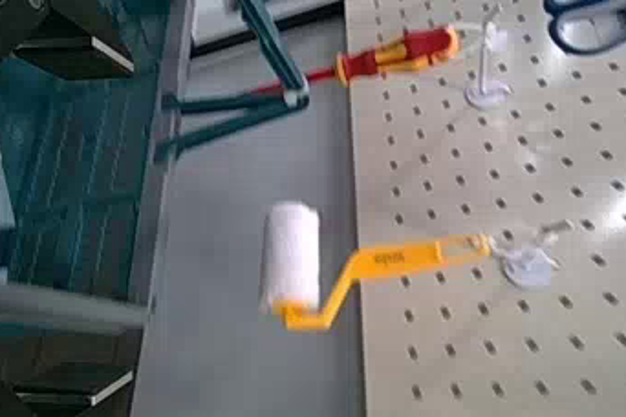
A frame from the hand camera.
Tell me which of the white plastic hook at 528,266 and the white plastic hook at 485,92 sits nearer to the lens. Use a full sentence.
For the white plastic hook at 528,266 versus the white plastic hook at 485,92, closer to the camera is the white plastic hook at 528,266.

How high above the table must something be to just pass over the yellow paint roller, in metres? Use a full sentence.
Measured up from the table, the highest point of the yellow paint roller is at 0.128m.

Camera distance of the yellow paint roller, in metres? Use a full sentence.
Along the camera's viewing axis, the yellow paint roller is 0.269m out.

